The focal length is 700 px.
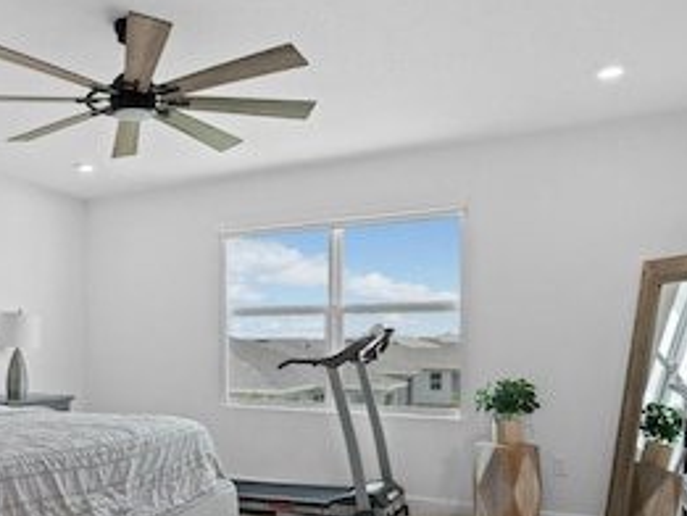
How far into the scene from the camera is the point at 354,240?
5578mm

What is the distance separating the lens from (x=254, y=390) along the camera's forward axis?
5680 millimetres

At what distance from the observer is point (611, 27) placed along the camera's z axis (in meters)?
3.60

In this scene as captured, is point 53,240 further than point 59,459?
Yes

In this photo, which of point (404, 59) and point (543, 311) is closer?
point (404, 59)

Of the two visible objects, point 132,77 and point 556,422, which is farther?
point 556,422

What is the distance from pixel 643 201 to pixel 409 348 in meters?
1.68

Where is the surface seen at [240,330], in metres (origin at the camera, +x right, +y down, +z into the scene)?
(-0.87, 0.60, 5.73)

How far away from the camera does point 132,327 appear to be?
5930 mm

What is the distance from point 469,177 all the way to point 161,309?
260 cm

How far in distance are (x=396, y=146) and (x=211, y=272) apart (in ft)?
5.69

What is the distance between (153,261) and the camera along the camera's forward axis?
5928mm

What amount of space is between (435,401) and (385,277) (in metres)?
0.97

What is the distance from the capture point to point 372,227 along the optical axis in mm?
5523

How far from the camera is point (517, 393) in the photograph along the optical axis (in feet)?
15.4

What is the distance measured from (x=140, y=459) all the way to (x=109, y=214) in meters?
3.63

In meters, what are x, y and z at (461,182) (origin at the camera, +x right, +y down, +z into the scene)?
(0.72, -0.48, 5.25)

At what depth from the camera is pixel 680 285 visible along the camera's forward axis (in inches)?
184

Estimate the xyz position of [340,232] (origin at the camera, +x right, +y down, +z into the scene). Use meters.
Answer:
(-0.08, -0.17, 5.59)

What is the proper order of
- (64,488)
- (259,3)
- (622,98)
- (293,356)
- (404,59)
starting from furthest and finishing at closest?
(293,356) → (622,98) → (404,59) → (259,3) → (64,488)

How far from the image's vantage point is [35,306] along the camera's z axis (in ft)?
17.9

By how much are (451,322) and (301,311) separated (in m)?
1.11

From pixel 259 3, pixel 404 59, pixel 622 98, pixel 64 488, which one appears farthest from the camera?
pixel 622 98
